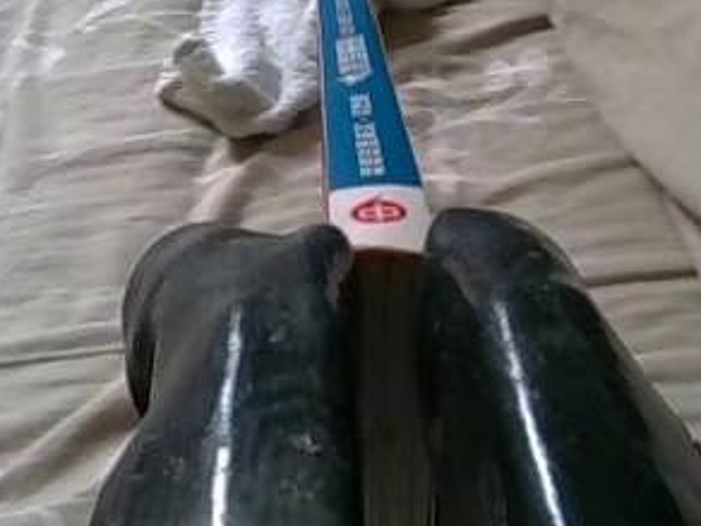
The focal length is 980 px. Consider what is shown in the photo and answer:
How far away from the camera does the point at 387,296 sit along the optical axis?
9.9 cm

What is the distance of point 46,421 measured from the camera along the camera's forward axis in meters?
0.47

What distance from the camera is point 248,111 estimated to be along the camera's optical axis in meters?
0.58

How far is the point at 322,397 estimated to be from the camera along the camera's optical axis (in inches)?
2.58

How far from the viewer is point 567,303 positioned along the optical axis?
0.243 ft

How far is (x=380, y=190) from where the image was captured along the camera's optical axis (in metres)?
0.11

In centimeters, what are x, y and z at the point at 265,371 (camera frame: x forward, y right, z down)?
(6.6, -0.6, 0.7)

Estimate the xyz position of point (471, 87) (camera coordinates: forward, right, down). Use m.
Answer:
(0.582, 0.073, -0.108)

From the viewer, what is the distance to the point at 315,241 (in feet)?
0.28

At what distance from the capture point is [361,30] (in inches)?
6.50

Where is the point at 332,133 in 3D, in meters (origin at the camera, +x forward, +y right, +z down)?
(0.128, -0.003, -0.017)

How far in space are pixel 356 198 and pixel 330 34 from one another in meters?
0.06

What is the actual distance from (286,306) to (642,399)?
2.7 centimetres

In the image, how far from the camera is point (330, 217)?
110 millimetres

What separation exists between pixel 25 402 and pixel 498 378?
45.3 centimetres

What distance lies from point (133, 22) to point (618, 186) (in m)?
0.38

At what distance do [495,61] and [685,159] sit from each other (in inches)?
7.42

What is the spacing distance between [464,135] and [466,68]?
60mm
